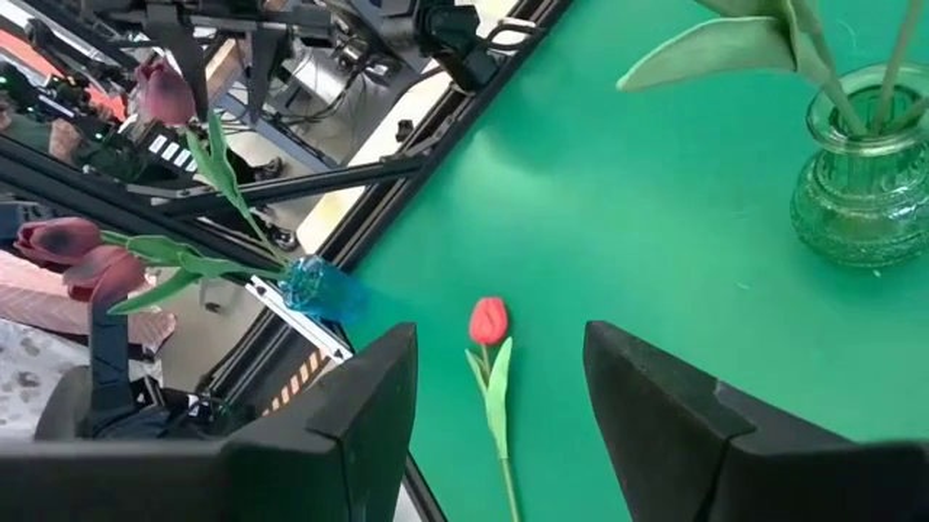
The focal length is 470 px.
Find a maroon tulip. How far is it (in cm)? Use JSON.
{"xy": [55, 241], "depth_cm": 42.2}
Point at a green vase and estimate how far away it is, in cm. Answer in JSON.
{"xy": [860, 205], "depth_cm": 24.8}
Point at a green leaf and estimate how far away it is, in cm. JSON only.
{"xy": [495, 400], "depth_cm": 40.0}
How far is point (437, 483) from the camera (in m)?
0.416
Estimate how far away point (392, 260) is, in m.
0.587
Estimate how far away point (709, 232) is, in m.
0.367
